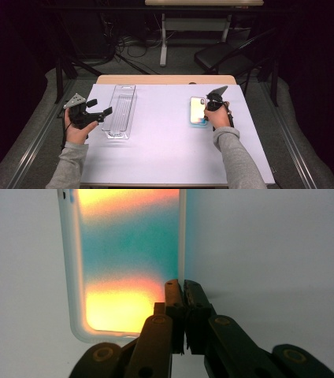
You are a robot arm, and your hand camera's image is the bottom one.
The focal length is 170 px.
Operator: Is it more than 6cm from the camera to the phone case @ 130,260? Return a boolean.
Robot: true
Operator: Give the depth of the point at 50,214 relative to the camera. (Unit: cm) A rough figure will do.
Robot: About 13cm.
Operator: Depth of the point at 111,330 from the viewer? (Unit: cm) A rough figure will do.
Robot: About 12cm.
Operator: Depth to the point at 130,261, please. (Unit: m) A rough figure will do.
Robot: The point at 130,261 sits about 0.10m away.
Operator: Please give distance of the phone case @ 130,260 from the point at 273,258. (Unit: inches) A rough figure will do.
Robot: Approximately 4in.
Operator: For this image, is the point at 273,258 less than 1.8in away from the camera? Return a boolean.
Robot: false
